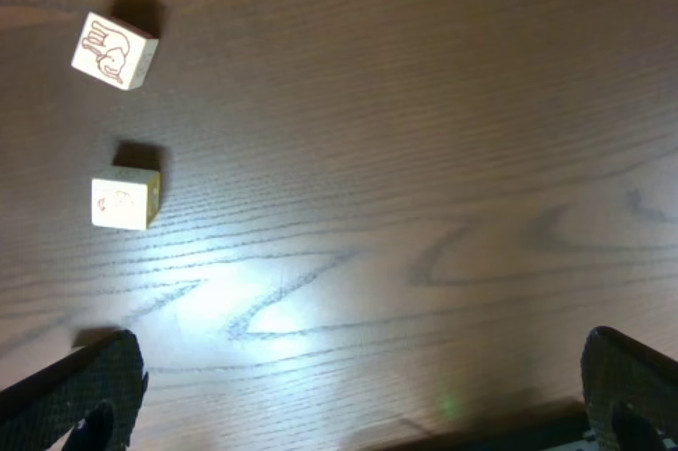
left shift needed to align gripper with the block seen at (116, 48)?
yep
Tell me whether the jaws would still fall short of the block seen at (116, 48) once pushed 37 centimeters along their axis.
nope
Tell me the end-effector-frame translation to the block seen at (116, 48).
left: 12.6 centimeters / up: 4.5 centimeters / forward: 17.4 centimeters
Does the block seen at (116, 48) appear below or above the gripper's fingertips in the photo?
above
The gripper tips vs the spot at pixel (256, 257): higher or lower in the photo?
lower
